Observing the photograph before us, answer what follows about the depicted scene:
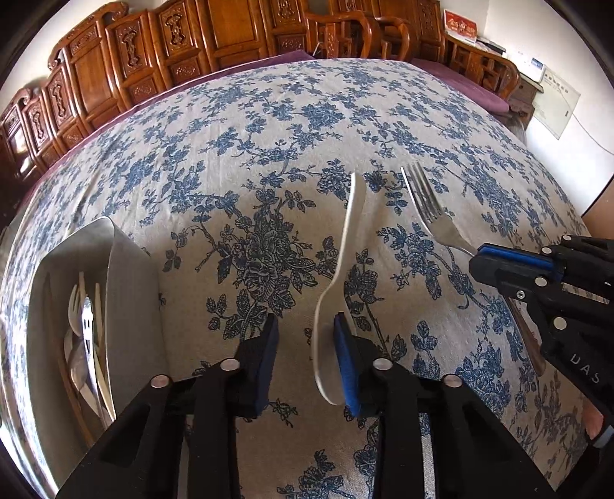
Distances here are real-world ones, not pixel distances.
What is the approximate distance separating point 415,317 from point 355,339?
0.180 ft

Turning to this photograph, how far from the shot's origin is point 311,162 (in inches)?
7.69

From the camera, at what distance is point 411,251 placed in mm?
150

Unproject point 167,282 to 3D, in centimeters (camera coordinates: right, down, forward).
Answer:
(-9.9, 1.5, 14.7)

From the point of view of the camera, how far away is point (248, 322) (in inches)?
5.23

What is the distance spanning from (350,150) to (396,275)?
0.129m

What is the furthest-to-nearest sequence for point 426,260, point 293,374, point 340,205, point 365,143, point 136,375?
1. point 365,143
2. point 340,205
3. point 426,260
4. point 293,374
5. point 136,375

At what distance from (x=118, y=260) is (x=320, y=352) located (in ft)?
0.406

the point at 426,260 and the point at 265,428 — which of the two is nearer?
the point at 265,428

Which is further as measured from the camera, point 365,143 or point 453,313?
point 365,143

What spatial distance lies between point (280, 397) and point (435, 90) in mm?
514

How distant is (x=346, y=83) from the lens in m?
0.296

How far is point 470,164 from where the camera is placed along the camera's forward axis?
7.76 inches

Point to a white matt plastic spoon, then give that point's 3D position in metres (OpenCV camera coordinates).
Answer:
(338, 276), at (0.019, 0.009, 0.142)

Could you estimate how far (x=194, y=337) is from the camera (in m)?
0.129

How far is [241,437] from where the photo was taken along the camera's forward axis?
0.101 meters

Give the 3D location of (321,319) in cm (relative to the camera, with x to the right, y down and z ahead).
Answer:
(0.8, 3.2, 12.7)

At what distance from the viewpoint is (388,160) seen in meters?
0.196

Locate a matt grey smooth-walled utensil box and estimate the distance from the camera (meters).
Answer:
[127,292], 0.103 meters
